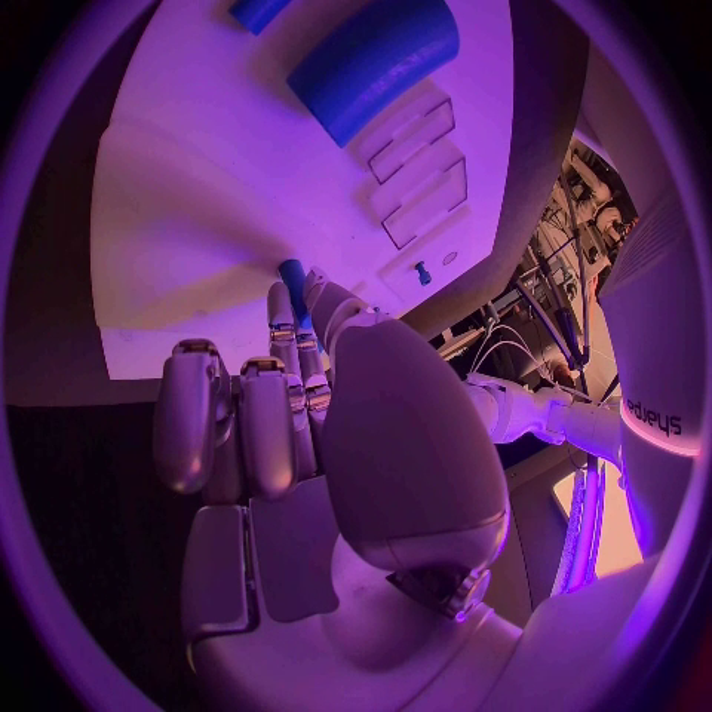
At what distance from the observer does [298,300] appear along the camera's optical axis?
129 millimetres

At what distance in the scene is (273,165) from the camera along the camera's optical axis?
3.19 inches

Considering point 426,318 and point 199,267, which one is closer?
point 199,267

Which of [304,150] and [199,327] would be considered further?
[199,327]

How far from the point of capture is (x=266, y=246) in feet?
0.401

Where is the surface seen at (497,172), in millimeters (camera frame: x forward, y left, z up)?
(127, -138, 138)

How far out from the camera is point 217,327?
16.4 centimetres

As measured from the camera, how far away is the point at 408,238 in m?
0.145

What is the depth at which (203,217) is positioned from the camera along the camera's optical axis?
0.083 meters

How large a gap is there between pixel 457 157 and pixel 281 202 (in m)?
0.111

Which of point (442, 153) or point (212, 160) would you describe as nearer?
point (212, 160)

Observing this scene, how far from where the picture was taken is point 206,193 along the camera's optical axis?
0.242ft

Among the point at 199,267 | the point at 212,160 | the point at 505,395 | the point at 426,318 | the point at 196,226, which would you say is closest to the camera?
the point at 212,160

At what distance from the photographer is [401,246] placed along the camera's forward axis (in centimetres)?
15.0

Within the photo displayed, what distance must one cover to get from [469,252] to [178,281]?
325 mm

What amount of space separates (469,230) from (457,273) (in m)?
0.100

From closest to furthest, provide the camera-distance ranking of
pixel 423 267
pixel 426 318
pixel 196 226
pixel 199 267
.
pixel 196 226 < pixel 199 267 < pixel 423 267 < pixel 426 318

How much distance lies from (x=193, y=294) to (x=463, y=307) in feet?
1.964

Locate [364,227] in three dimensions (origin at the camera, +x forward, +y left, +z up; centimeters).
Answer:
(14.6, -1.1, 8.1)

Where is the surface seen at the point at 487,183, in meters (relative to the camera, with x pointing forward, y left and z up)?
(0.136, -0.129, 0.131)

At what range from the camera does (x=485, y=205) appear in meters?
0.164

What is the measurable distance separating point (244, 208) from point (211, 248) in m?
0.031

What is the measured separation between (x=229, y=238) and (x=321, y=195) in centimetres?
6.1
